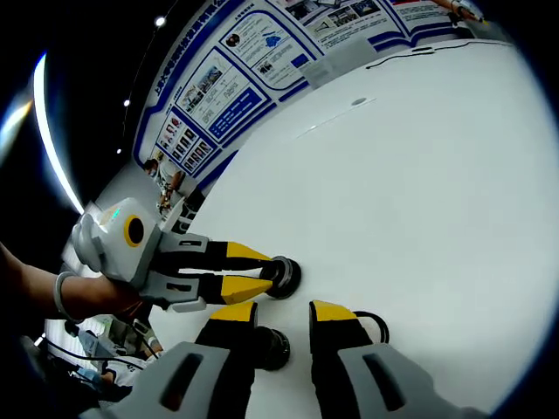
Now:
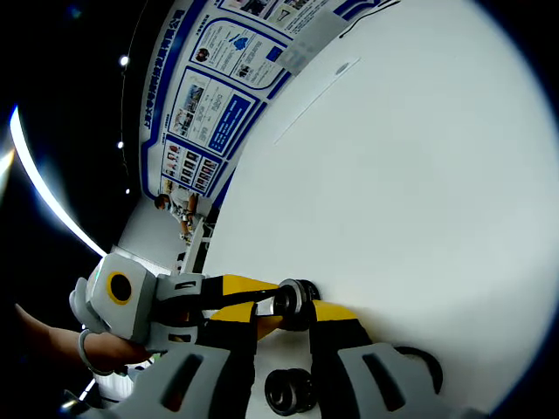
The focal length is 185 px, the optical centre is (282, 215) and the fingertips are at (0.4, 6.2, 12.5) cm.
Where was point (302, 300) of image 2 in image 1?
[289, 274]
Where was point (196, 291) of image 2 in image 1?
[201, 250]
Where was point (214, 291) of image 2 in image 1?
[218, 252]
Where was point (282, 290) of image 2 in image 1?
[274, 263]
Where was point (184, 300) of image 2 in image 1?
[188, 255]
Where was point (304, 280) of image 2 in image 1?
[292, 260]
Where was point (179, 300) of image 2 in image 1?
[182, 255]
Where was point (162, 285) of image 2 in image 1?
[167, 239]
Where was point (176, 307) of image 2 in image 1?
[178, 261]
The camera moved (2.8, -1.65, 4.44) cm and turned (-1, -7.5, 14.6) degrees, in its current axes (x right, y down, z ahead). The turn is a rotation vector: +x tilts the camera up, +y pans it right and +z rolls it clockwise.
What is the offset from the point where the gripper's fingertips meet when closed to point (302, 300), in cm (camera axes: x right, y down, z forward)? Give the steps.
Same point in image 1: (289, 274)
Lens distortion: too large to triangulate
Depth ≈ 11.9 cm
Right of the camera ≈ 1.4 cm
Down from the camera ≈ 5.9 cm
Offset = (right, down, depth) − fingertips = (1.4, 5.9, 11.9) − (0.4, 6.2, 12.5) = (1.0, -0.3, -0.6) cm
Would the fingertips close on that exact spot? yes
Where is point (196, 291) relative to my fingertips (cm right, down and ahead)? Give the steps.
Same point in image 1: (201, 250)
Lens distortion: too large to triangulate
Depth ≈ 13.6 cm
Right of the camera ≈ -7.3 cm
Down from the camera ≈ 6.5 cm
Offset = (right, down, depth) − fingertips = (-7.3, 6.5, 13.6) − (0.4, 6.2, 12.5) = (-7.7, 0.3, 1.1) cm
Would the fingertips close on that exact spot? no
